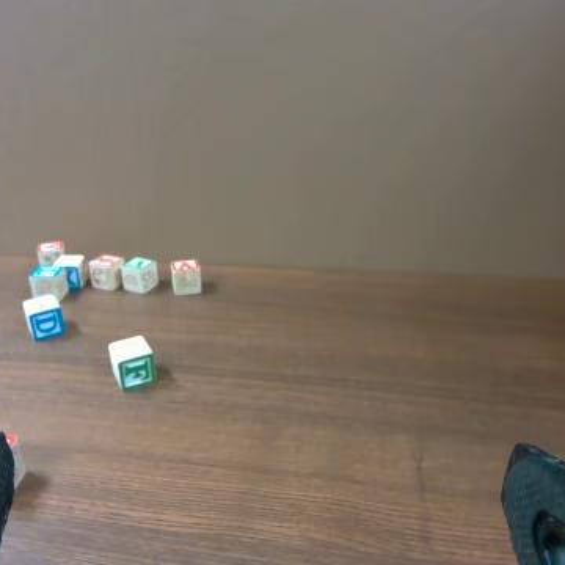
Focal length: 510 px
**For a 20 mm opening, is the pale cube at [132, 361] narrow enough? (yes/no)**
no

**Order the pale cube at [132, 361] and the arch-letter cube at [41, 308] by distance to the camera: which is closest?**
the pale cube

